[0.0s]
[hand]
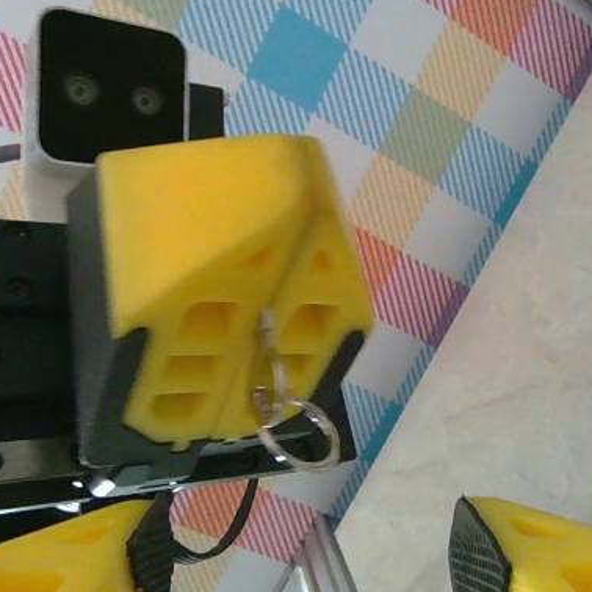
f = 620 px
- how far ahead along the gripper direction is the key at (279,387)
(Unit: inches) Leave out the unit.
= 1.2
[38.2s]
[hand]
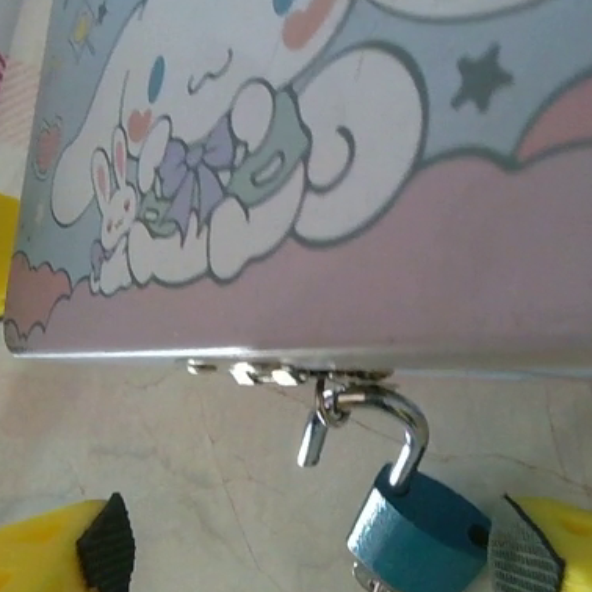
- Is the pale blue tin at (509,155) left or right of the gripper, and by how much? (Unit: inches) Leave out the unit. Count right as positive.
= 0.6
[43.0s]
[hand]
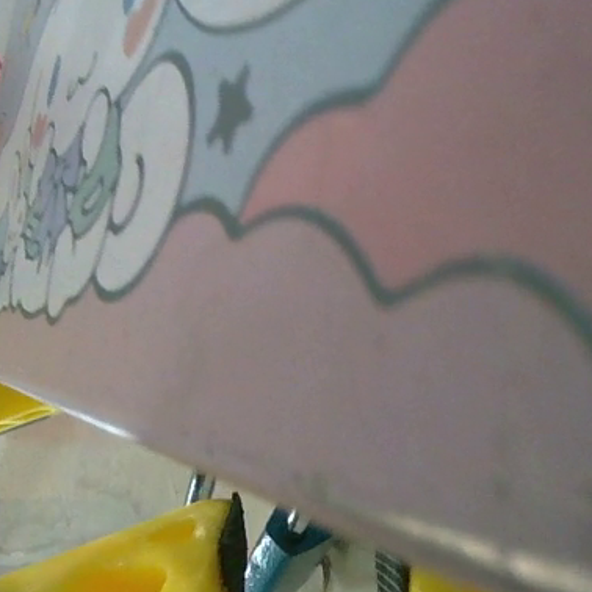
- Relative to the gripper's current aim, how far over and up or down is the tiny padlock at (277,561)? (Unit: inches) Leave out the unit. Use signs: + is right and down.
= -0.2, 1.1
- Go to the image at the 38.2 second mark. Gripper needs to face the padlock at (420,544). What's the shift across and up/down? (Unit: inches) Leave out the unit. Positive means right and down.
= 0.8, 0.8
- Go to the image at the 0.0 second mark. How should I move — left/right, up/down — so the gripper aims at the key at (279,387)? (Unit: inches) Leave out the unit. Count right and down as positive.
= -0.2, -0.2
